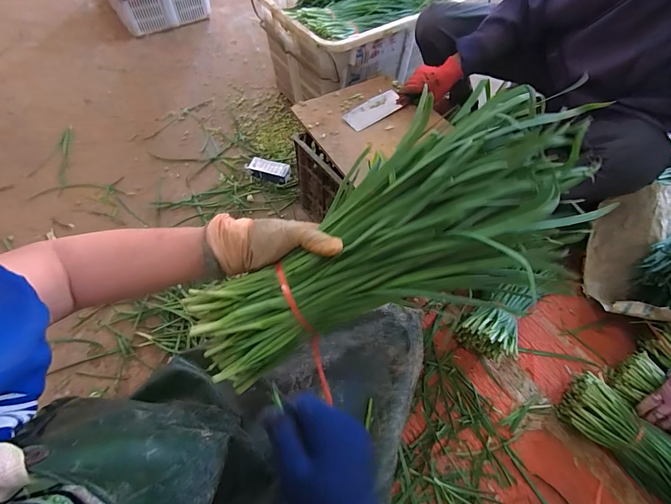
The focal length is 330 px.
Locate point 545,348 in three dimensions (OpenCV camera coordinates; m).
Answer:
(0.545, 0.251, 0.850)

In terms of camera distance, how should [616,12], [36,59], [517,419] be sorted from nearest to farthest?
1. [616,12]
2. [517,419]
3. [36,59]

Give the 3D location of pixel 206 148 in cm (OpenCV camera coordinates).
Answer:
(-46.8, -37.6, 119.7)

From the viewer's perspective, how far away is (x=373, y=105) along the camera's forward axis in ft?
2.901

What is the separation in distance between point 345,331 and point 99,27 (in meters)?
2.080

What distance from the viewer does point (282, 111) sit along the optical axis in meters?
1.301

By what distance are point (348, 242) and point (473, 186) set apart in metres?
0.136

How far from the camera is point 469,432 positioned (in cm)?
75.0

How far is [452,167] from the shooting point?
316 mm

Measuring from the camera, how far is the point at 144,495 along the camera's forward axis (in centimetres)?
18.6

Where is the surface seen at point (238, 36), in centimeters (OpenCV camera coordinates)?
(-46.3, -102.5, 156.2)

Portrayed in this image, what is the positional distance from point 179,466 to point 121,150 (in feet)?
4.280

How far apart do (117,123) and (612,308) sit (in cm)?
174.8

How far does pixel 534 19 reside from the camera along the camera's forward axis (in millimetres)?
765

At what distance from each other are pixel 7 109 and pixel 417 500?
6.296 ft

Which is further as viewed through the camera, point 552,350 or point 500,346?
point 552,350

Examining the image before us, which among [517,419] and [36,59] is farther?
[36,59]

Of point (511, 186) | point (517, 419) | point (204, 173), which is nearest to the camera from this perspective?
point (511, 186)

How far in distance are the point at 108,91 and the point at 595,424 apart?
1.969 meters

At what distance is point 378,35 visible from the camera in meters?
0.951

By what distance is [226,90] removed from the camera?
1.383 metres

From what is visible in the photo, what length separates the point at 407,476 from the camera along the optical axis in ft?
2.290

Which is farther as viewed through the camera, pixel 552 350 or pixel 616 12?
pixel 552 350
